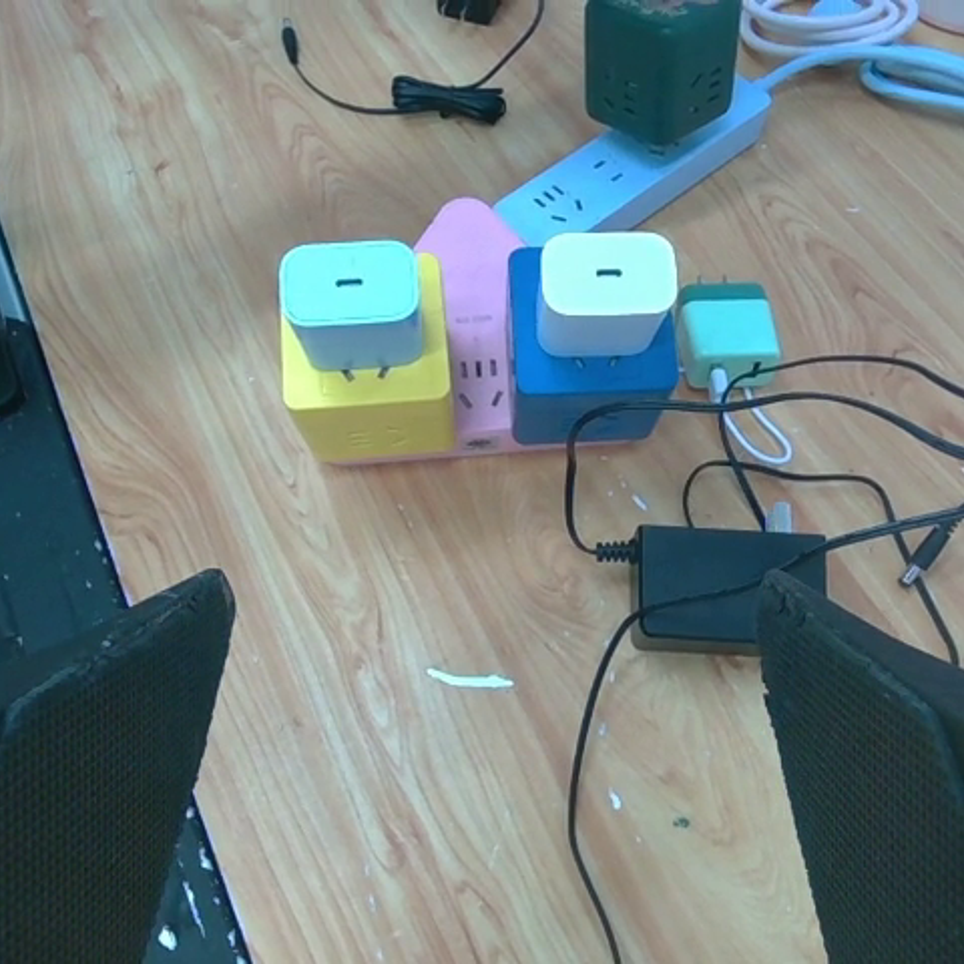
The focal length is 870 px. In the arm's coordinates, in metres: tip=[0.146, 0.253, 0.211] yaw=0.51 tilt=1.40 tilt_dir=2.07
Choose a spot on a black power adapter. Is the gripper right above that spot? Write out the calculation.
Black power adapter: at (717, 573)
Spot straight below the gripper: (496, 803)
Gap right in the image: about 0.083 m
Gap up in the image: about 0.077 m
Image right, in the arm's axes = (cos(yaw), sin(yaw)) = (cos(0.51), sin(0.51)) = (0.873, 0.488)
Image up, in the arm's axes = (-sin(yaw), cos(yaw)) = (-0.488, 0.873)
Move = gap right * image right + gap up * image up = 0.083 * (0.873, 0.488) + 0.077 * (-0.488, 0.873) = (0.035, 0.108) m
New position = tip + move = (0.146, 0.253) + (0.035, 0.108) = (0.181, 0.361) m
Length of the move = sqrt(0.035^2 + 0.108^2) = 0.114 m
Lined up (within 0.02 m)? 0.114 >= 0.02, so no
